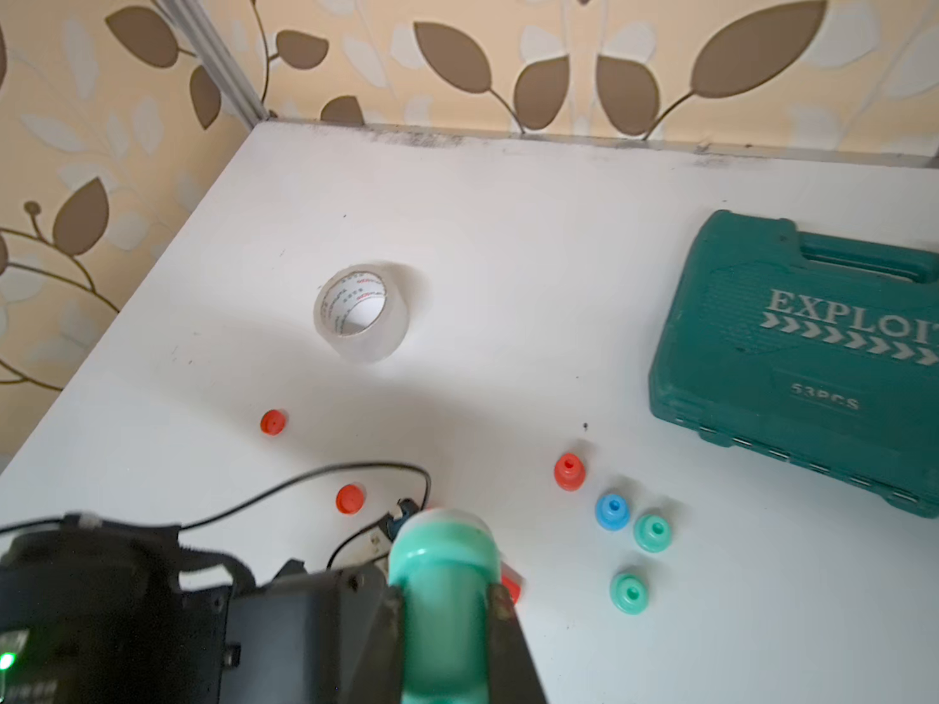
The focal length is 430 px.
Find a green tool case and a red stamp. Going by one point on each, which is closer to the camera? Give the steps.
Green tool case: pixel (847, 369), depth ≈ 31.0 cm
Red stamp: pixel (567, 473), depth ≈ 35.6 cm
Depths: 31.0 < 35.6
Answer: green tool case
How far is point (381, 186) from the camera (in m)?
0.607
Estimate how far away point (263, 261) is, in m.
0.603
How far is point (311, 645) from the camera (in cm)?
16.2
